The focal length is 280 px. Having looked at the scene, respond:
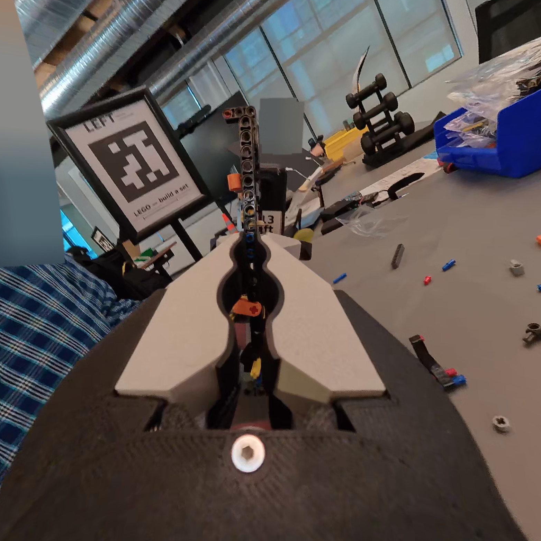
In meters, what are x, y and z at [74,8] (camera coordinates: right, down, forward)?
(-1.669, -2.222, 2.176)

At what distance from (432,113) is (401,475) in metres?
5.494

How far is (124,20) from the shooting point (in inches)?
100.81

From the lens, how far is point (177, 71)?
3.966m

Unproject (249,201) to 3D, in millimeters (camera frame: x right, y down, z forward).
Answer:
(-11, -34, 134)

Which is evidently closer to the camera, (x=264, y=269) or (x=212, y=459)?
(x=212, y=459)

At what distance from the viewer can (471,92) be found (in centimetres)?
47.4

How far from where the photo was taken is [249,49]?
4.359 metres

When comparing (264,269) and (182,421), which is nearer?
(182,421)

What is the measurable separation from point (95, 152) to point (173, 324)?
2.309 feet

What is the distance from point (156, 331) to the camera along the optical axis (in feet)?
0.250

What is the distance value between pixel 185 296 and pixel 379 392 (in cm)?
6.0

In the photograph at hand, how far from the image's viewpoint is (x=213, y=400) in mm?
75

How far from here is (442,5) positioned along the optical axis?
391.4cm

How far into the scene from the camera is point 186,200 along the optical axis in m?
0.720

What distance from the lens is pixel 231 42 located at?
169.99 inches

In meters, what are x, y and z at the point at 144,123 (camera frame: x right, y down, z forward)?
(-0.315, -0.365, 0.656)

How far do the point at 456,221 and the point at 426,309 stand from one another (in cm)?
19.1

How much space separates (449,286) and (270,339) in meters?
0.291

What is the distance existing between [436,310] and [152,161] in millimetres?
676
